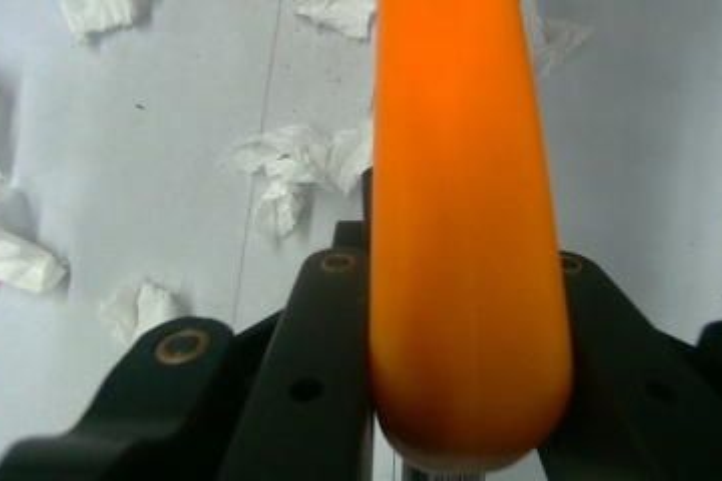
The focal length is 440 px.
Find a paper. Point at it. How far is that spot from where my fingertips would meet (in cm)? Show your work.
Where the fingertips would meet: pixel (416, 221), depth ≈ 10.8 cm
Paper: pixel (133, 313), depth ≈ 18.2 cm
Ahead = object depth − fingertip depth = 18.2 − 10.8 = 7.4 cm
Right of the fingertips ≈ -11.6 cm
Down from the fingertips ≈ 3.5 cm
Total distance = √(ahead² + right² + down²) = √(7.4² + (-11.6)² + 3.5²) = 14.2 cm
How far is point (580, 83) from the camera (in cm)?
18.0
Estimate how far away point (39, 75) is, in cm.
18.5
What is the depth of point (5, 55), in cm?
18.6
